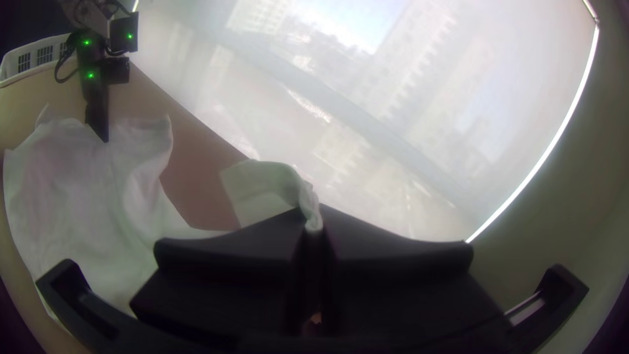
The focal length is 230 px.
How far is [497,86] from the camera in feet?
1.562

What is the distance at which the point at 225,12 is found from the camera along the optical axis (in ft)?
2.100

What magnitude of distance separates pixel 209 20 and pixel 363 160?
0.742 meters

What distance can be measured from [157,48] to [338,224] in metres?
1.134

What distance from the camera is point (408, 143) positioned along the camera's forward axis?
24.57 inches

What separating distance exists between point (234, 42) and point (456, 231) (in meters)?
1.032

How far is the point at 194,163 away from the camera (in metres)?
0.426

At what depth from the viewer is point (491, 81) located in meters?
0.479

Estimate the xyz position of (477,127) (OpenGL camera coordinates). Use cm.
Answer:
(47.9, 6.7, -53.8)

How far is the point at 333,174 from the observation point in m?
0.730

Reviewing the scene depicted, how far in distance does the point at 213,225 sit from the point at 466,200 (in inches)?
28.99

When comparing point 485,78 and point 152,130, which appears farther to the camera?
point 485,78

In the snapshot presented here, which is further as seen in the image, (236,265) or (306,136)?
(306,136)

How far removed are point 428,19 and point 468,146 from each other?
0.386m

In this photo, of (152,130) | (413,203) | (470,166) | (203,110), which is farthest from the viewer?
(203,110)

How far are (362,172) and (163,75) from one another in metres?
0.937

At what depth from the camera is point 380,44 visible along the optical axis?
1.813 ft

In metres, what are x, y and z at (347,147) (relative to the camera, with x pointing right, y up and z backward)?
(0.099, 0.007, -0.688)

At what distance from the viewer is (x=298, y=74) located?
25.70 inches

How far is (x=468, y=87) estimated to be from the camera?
0.510 m

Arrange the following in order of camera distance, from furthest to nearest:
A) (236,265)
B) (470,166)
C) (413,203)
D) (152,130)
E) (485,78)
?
(413,203)
(470,166)
(485,78)
(152,130)
(236,265)

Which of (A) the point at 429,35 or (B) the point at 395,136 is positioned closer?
(A) the point at 429,35

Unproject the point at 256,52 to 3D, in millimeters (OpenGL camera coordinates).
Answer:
(-190, 316, -665)
